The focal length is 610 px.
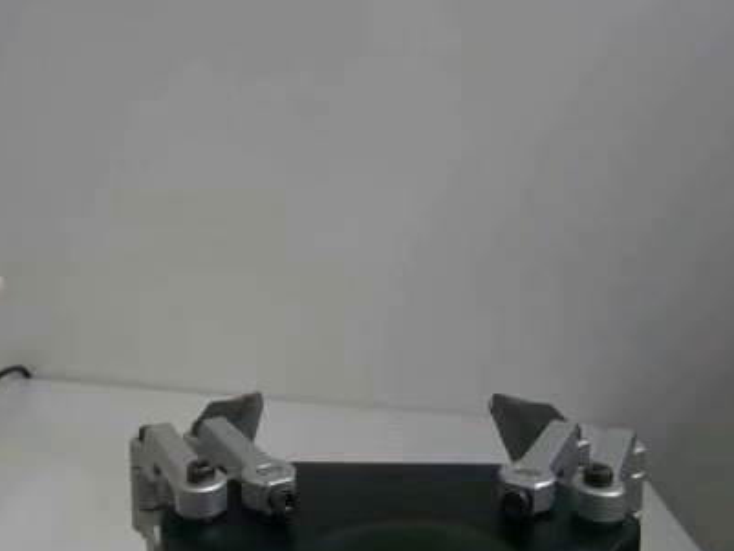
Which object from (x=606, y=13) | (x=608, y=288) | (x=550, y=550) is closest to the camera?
(x=550, y=550)

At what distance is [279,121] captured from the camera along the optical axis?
59.2cm

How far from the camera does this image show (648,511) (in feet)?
1.632

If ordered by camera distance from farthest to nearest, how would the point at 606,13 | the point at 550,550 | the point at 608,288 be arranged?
the point at 608,288
the point at 606,13
the point at 550,550

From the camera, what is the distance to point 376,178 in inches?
23.58

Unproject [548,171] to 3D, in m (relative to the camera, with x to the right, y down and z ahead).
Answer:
(0.174, -0.101, 0.588)

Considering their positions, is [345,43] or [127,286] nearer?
[345,43]

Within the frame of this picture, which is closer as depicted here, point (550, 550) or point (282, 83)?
point (550, 550)

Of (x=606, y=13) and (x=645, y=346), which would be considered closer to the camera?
(x=606, y=13)

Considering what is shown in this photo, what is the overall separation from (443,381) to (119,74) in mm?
454

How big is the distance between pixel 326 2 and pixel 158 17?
0.165m

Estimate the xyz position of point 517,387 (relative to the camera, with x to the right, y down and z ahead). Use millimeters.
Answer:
(157, 117, 641)

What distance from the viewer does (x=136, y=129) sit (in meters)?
0.603

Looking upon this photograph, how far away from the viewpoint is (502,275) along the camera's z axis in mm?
615

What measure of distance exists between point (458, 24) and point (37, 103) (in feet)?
1.397

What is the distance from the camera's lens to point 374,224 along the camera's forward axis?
2.000 feet

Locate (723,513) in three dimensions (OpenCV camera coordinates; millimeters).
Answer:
(385, 257, 663)

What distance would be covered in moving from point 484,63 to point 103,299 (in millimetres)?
459

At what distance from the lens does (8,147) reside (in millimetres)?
615

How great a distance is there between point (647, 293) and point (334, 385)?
13.08 inches

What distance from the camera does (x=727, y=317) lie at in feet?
2.010

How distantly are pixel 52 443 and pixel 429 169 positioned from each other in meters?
0.427

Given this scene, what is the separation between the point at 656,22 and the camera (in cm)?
55.3
